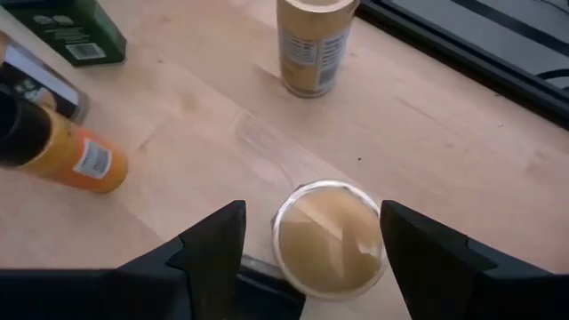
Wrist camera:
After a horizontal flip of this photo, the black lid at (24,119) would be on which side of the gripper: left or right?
right
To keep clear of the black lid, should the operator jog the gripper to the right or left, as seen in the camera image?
right
